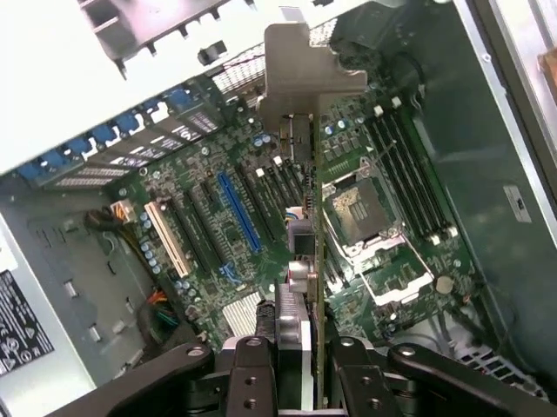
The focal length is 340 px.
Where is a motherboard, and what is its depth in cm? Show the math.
Position in the image: (213, 208)
Endpoints: (161, 282), (435, 174)
Apparent size = sqrt((435 - 161)^2 + (282 - 174)^2) = 295 px
Real size ≈ 31.5 cm
Depth = focal length * real size / apparent size = 340 * 31.5 / 295 = 36.3 cm
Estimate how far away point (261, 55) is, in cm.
25.3
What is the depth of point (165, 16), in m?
0.37
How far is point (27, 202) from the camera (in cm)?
25.1
